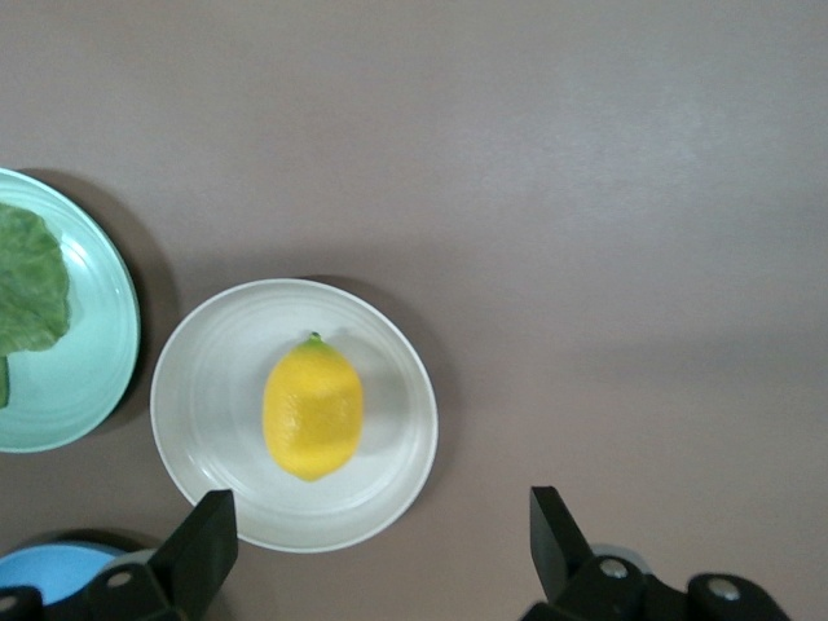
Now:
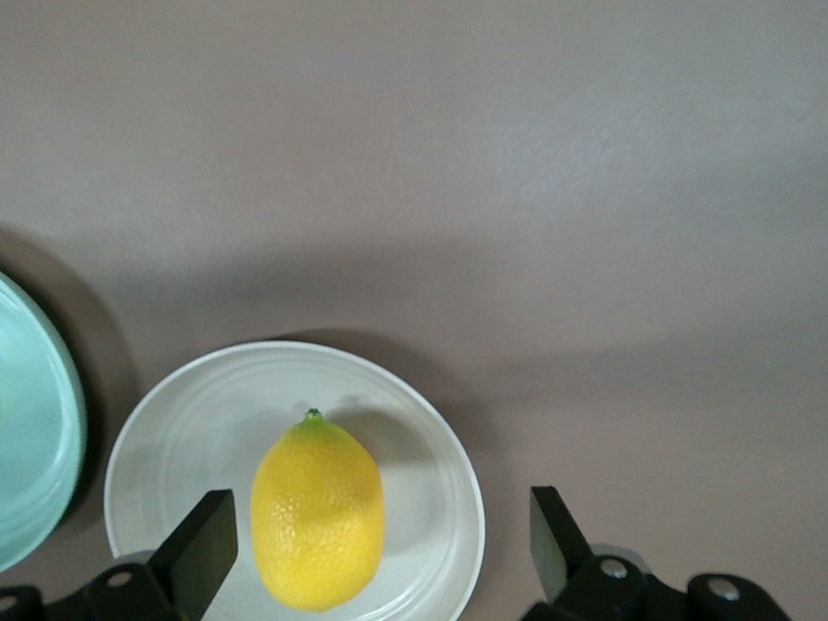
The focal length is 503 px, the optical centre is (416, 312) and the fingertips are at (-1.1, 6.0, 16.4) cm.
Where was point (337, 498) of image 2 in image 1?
[329, 393]
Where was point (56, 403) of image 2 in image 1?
[117, 320]
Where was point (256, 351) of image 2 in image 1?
[274, 286]
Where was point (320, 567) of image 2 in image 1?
[312, 442]
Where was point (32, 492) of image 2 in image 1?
[92, 387]
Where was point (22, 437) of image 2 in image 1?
[86, 345]
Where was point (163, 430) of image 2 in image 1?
[197, 345]
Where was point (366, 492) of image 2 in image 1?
[350, 392]
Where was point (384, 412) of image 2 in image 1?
[369, 342]
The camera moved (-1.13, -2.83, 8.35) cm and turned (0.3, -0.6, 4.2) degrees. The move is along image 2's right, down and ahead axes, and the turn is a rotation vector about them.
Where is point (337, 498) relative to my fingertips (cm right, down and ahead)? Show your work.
Match in image 1: (329, 393)
Lens distortion: small
Without the rotation = (329, 393) rotated by (-0.3, 0.6, -4.2) degrees = (341, 402)
Parallax in y = 402 − 498 = -96 px
Pixels from centre = 402 − 312 = 90 px
Depth = (focal length × move down − pixels from centre × move ahead) / parallax = (503 × (-2.83) − 90 × 8.35) / (-96) = (-1423.49 − 751.5) / (-96) = -2174.99 / (-96) = 22.7 cm
Right of the camera = (x − centre x) × depth / focal length = (337 − 416) × 22.7 / 503 = -3.6 cm
Down from the camera = (y − centre y) × depth / focal length = (498 − 312) × 22.7 / 503 = 8.4 cm
From the fingertips = (right, down, depth) − fingertips = (-3.6, 8.4, 22.7) − (-1.1, 6.0, 16.4) = (-2.5, 2.4, 6.3) cm
Between the fingers? no
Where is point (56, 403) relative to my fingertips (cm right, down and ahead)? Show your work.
Match in image 1: (117, 320)
Lens distortion: small
Without the rotation = (117, 320) rotated by (-0.3, 0.6, -4.2) degrees = (125, 344)
Parallax in x = 125 − 56 = 69 px
Pixels from centre = 125 − 416 = -291 px
Depth = (focal length × move right − pixels from centre × move ahead) / parallax = (503 × (-1.13) − (-291) × 8.35) / 69 = (-568.39 − (-2429.85)) / 69 = 1861.46 / 69 = 27.0 cm
Right of the camera ≈ -19.6 cm
Down from the camera ≈ 4.9 cm
From the fingertips = (right, down, depth) − fingertips = (-19.6, 4.9, 27.0) − (-1.1, 6.0, 16.4) = (-18.5, -1.1, 10.6) cm
Between the fingers? no
